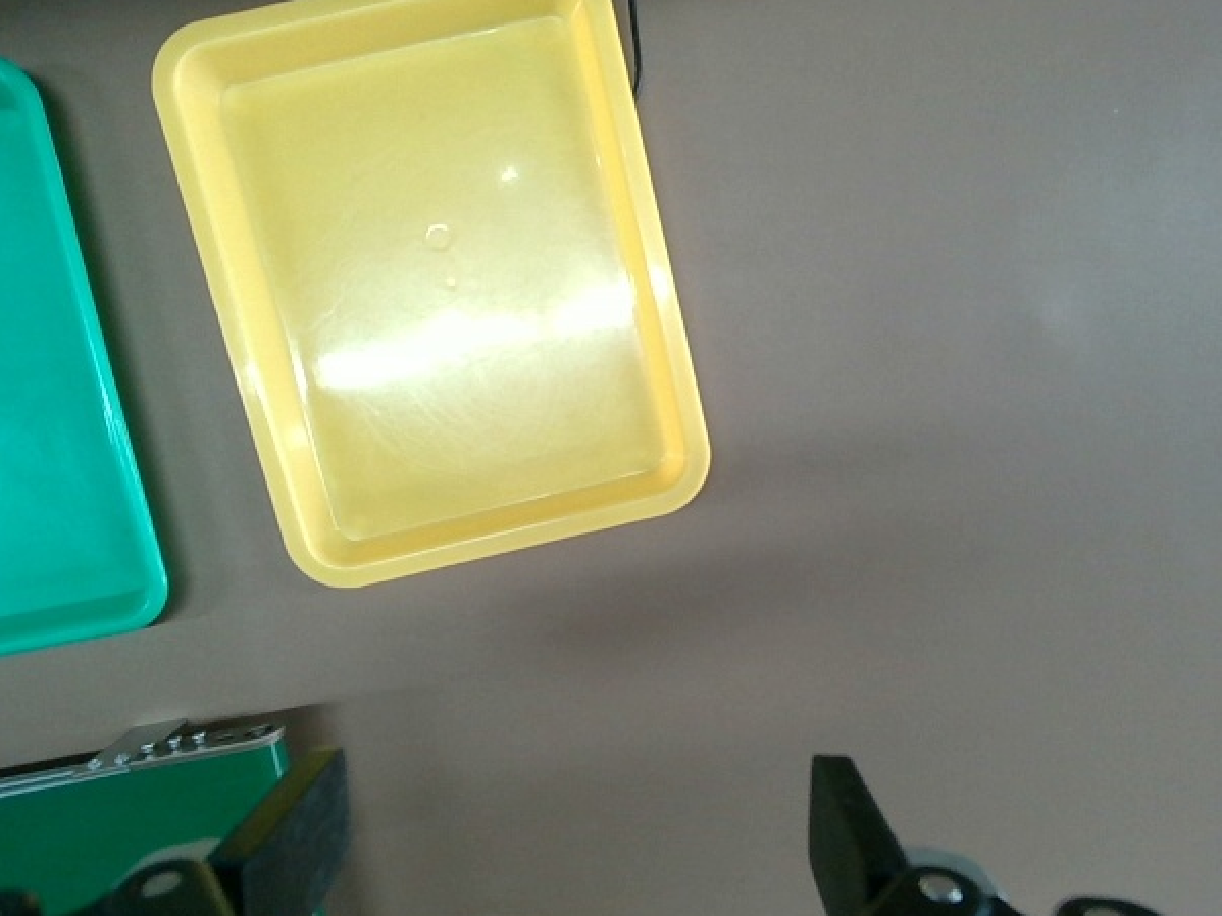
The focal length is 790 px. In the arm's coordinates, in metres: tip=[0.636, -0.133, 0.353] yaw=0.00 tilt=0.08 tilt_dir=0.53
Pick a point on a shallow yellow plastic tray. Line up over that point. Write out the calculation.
Shallow yellow plastic tray: at (415, 172)
Where the gripper would land: (582, 536)
Error right in the image ~ -0.099 m
Error up in the image ~ 0.228 m
Image right, in the arm's axes = (cos(yaw), sin(yaw)) = (cos(0.00), sin(0.00)) = (1.000, 0.000)
Image up, in the arm's axes = (-sin(yaw), cos(yaw)) = (0.000, 1.000)
Move = error right * image right + error up * image up = -0.099 * (1.000, 0.000) + 0.228 * (0.000, 1.000) = (-0.099, 0.228) m
New position = tip + move = (0.636, -0.133) + (-0.099, 0.228) = (0.537, 0.095) m
Length of the move = sqrt((-0.099)**2 + 0.228**2) = 0.249 m
Already lined up (within 0.02 m)? 0.249 >= 0.02, so no
